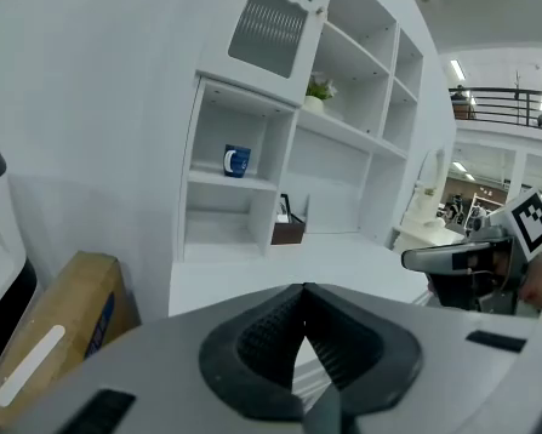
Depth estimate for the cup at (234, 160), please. 51.3 cm
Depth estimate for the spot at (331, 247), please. 82.0 cm
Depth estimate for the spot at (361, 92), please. 67.2 cm
